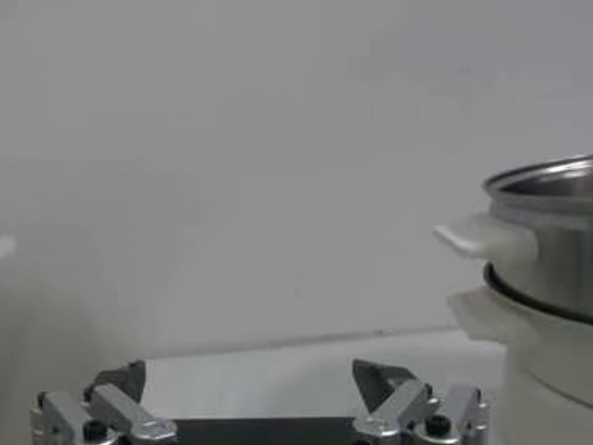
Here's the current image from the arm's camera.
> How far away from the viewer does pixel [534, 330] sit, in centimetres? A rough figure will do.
35 cm.
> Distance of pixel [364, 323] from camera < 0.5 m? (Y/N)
N.
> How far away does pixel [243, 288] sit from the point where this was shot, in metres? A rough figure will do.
0.71 m.
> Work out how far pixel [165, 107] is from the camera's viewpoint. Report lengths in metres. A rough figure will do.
0.67 m.
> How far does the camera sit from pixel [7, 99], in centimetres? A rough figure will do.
67 cm.
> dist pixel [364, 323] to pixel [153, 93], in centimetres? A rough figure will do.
42 cm.
